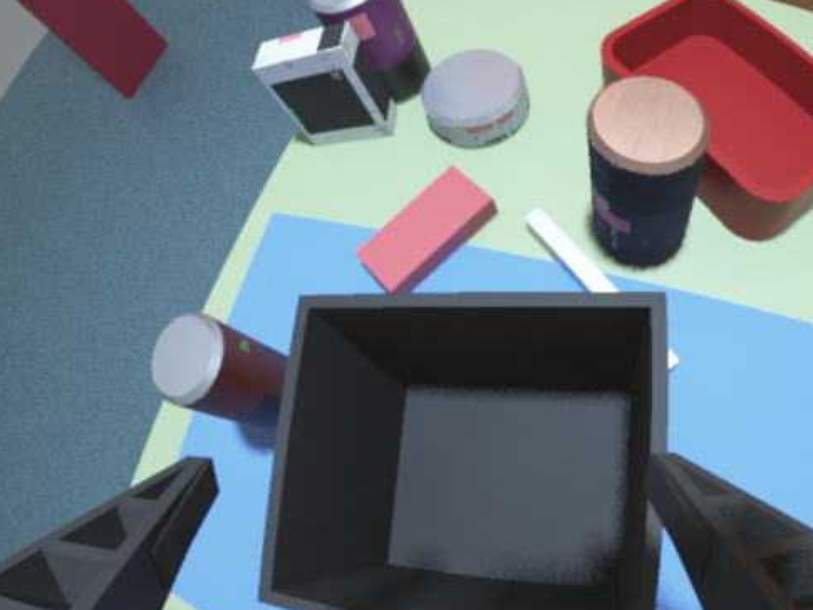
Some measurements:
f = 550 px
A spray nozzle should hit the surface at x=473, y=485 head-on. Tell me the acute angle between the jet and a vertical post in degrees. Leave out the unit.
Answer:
0
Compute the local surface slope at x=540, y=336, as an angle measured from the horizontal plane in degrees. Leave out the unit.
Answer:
90
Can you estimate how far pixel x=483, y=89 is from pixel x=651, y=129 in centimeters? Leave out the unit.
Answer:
18.3
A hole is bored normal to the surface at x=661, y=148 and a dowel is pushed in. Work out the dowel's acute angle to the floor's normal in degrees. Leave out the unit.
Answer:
0
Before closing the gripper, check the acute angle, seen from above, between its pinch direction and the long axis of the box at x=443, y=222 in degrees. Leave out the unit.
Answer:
40
